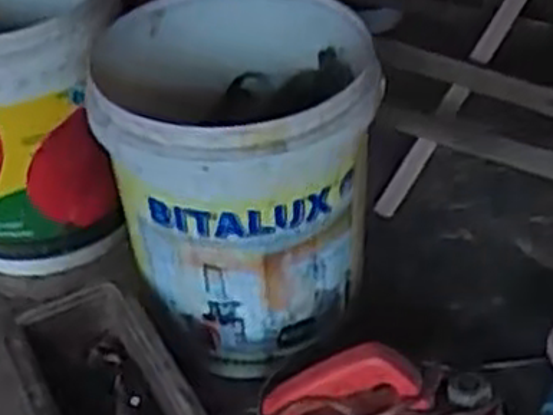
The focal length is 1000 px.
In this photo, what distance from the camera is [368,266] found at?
49.57 inches

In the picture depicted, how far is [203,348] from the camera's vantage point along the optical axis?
115.6 centimetres

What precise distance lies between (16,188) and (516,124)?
66.1 centimetres

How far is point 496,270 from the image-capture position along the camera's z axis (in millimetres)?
1237

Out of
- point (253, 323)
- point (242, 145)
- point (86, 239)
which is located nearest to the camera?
point (242, 145)

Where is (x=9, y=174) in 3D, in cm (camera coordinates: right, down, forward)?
(-33.4, -4.2, 125.6)

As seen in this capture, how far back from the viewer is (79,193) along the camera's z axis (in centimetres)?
127.1

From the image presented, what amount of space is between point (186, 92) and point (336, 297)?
0.972 feet

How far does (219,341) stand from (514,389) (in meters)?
0.34

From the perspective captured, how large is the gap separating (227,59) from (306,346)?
13.89 inches

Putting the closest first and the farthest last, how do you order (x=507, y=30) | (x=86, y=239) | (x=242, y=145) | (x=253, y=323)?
1. (x=242, y=145)
2. (x=253, y=323)
3. (x=86, y=239)
4. (x=507, y=30)

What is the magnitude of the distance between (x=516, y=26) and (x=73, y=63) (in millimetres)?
669

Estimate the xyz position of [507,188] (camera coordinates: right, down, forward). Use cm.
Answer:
(31.4, -2.6, 136.1)

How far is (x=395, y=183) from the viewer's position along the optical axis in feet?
4.46

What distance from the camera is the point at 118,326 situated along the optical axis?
3.685 ft

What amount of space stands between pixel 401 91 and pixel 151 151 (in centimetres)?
54.4

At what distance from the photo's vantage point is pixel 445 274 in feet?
4.06

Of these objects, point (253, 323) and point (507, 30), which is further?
point (507, 30)

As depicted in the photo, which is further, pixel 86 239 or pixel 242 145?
pixel 86 239

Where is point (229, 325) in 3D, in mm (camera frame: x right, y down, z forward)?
(-52, 129, 1104)

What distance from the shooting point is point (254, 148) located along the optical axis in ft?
3.09

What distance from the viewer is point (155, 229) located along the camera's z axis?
105.4 centimetres

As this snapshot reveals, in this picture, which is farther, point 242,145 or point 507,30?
point 507,30
